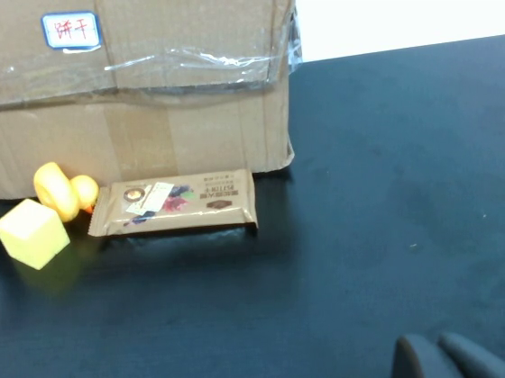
The longest side of the brown snack packet is approximately 13.5 cm.
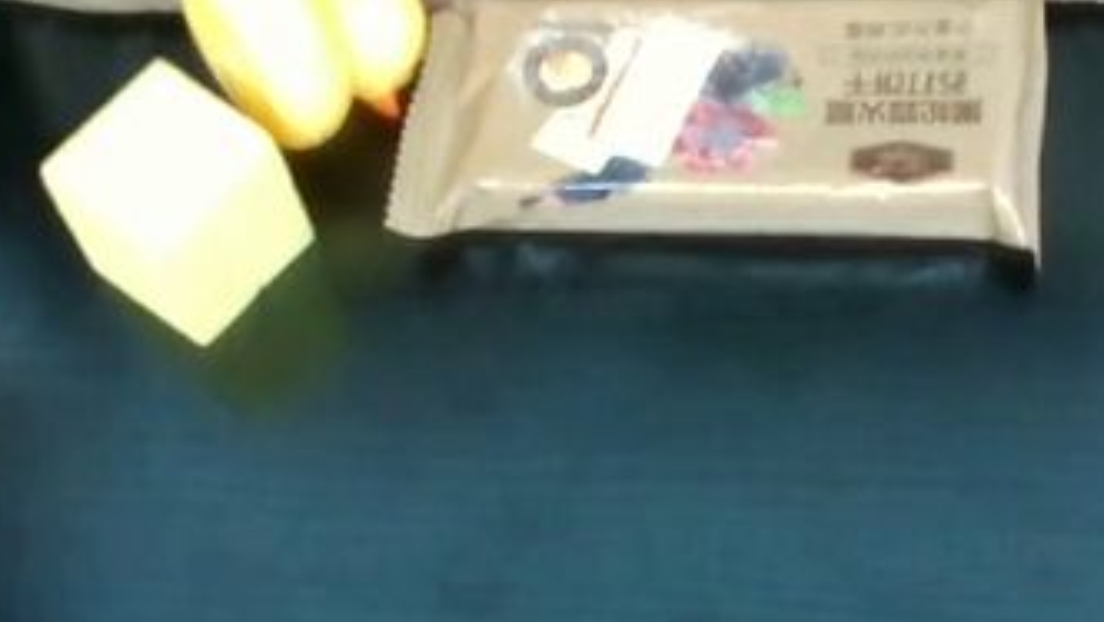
The longest side of the brown snack wrapper is approximately 13.3 cm.
